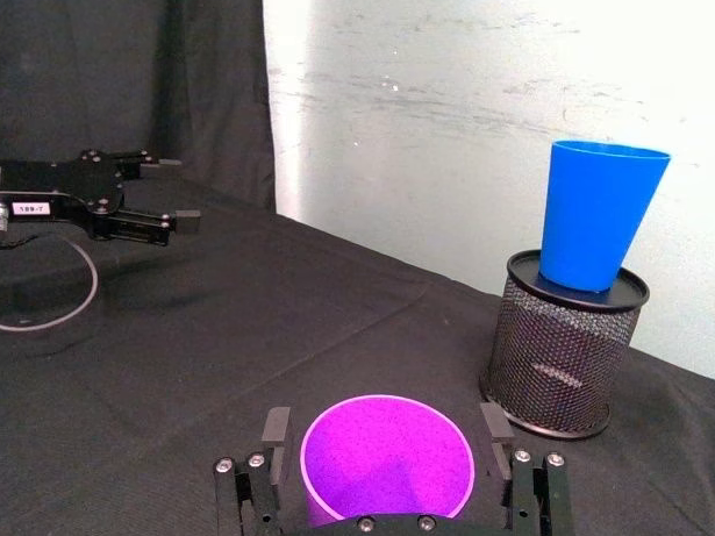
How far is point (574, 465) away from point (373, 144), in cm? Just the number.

73.8

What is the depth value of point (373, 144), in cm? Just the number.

90.8

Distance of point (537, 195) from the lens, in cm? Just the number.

72.4

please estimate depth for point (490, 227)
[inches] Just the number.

31.2

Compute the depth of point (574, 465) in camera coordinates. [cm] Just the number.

27.3

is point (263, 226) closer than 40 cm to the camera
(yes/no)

No

